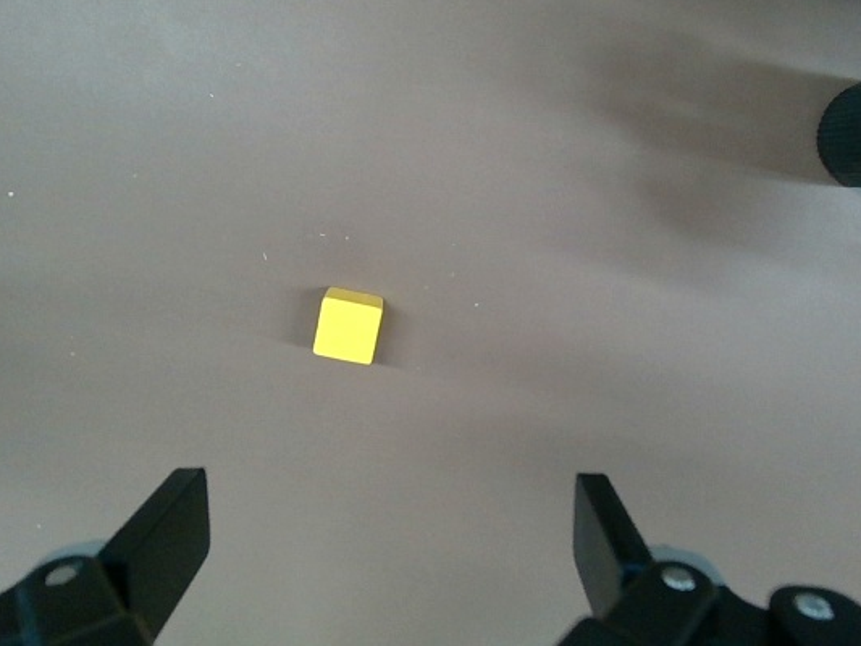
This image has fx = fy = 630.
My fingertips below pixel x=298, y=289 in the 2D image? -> Yes.
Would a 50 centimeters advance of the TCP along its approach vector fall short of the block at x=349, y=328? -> No.
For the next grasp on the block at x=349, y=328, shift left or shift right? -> Left, that's it.
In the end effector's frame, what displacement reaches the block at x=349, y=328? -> It's 5.9 centimeters left, 3.7 centimeters down and 35.1 centimeters forward.
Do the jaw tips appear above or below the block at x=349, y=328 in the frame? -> The jaw tips appear below the block at x=349, y=328 in the frame.
